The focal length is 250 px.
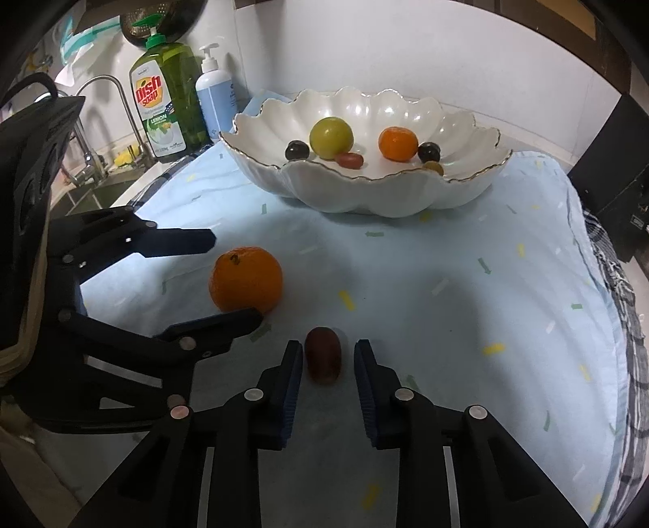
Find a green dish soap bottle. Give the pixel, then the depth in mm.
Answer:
(168,101), 254 mm

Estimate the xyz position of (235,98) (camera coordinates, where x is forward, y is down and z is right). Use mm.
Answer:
(344, -328, -168)

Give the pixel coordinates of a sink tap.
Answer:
[122,94]

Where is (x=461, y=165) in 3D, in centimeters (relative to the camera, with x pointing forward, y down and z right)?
(21.3, -11.8, 13.9)

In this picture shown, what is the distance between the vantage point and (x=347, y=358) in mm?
133

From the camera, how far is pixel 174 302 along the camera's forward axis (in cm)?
16.1

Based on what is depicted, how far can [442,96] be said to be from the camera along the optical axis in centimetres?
27.4

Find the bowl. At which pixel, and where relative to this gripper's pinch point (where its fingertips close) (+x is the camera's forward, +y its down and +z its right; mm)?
(365, 178), offset (5, -94, 20)

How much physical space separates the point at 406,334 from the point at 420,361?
1.8 centimetres

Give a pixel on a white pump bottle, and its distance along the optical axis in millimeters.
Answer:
(214, 97), 281 millimeters

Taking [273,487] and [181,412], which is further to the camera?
[273,487]

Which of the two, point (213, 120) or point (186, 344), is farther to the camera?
point (213, 120)

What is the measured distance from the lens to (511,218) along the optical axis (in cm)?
19.8

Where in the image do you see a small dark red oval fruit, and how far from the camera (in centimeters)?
(322,361), 12.1 centimeters

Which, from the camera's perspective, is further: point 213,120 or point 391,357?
point 213,120

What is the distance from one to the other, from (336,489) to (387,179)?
16.3 centimetres

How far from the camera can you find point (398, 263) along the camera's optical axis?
0.170 meters

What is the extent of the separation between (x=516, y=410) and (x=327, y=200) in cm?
18.1

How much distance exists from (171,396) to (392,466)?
10.5 centimetres

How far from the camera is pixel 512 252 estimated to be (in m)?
0.171

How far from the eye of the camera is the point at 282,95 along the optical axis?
33.2 cm

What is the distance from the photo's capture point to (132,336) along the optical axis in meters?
0.075
